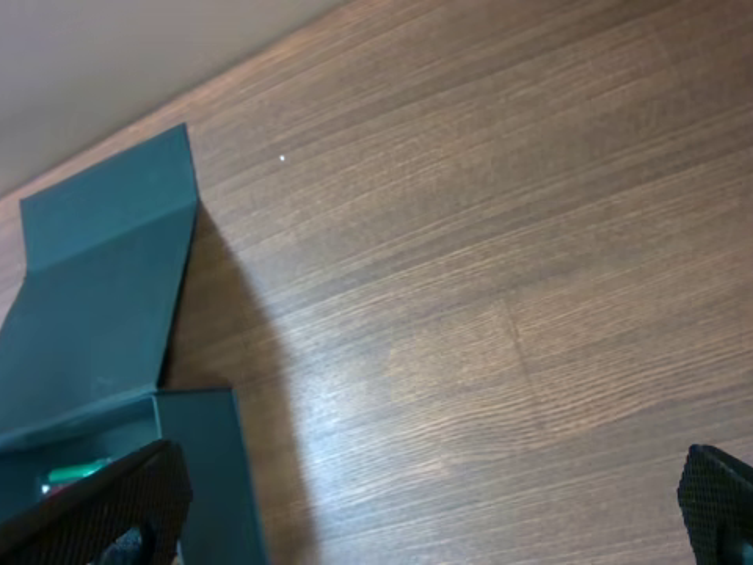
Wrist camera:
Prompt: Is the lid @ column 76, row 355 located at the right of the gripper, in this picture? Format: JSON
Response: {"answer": false}

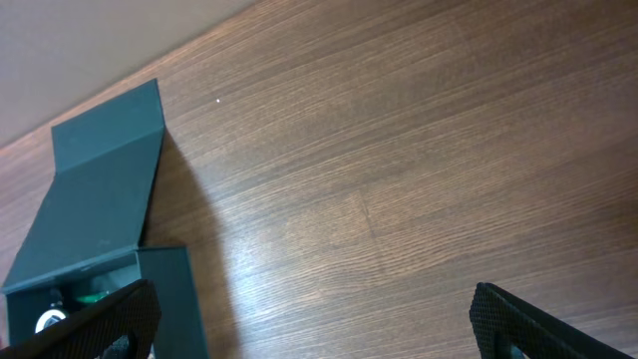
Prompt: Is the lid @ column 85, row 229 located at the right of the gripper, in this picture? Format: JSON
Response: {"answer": false}

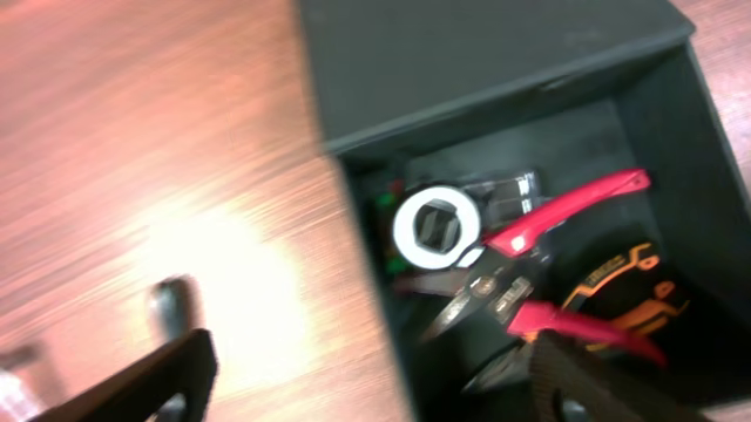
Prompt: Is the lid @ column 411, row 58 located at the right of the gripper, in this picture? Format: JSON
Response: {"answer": true}

